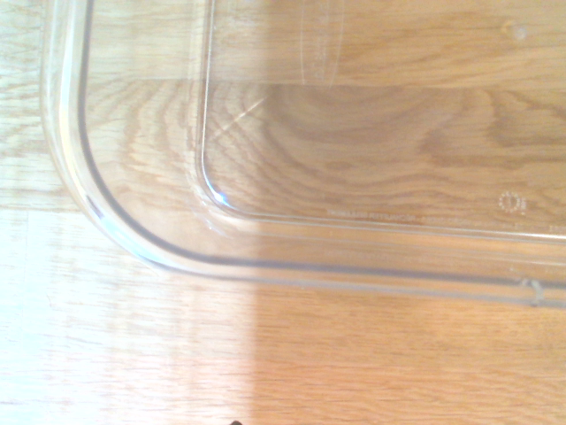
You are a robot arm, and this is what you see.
Prompt: Range to the container at (x=132, y=239)?
Response: 28.1 centimetres or so.

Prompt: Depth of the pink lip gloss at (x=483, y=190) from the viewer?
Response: I can't answer that: there isn't a pink lip gloss in the photo.

